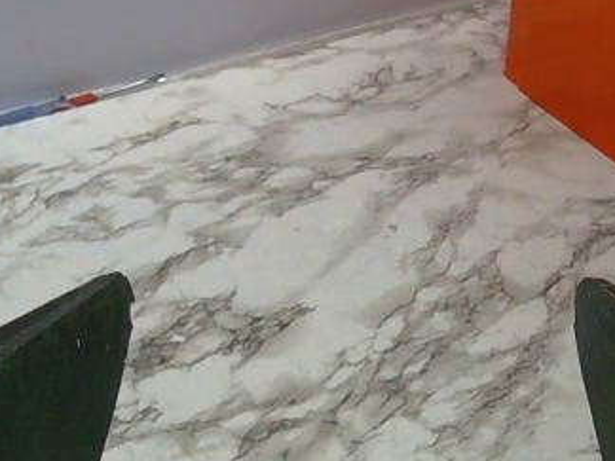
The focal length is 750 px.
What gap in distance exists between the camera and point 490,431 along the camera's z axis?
0.442m

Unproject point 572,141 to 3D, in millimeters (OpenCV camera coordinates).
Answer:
(246, -83, 668)

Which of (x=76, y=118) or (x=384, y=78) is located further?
(x=384, y=78)

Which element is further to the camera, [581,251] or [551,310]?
[581,251]

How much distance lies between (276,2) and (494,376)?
483mm

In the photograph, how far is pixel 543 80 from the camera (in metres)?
0.698

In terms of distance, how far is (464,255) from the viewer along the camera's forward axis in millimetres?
556

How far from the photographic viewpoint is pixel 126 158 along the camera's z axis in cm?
64.8

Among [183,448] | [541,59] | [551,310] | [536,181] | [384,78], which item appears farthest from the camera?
[384,78]

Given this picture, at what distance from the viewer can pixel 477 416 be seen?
0.450 m

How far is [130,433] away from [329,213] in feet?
0.754

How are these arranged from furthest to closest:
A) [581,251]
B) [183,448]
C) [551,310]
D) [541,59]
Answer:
1. [541,59]
2. [581,251]
3. [551,310]
4. [183,448]

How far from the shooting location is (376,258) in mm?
553

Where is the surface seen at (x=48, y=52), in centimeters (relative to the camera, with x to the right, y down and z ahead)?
(-23.6, -16.4, 70.1)

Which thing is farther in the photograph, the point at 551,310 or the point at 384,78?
the point at 384,78

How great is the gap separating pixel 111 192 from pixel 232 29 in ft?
0.840

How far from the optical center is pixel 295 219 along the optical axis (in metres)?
0.587

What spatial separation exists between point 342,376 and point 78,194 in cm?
27.3

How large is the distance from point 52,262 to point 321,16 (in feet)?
1.390

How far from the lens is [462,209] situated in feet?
1.958

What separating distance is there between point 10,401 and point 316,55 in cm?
71.2

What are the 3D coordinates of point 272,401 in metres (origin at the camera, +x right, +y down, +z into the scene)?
(-0.020, 0.103, 0.462)

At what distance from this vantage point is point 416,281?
1.757ft
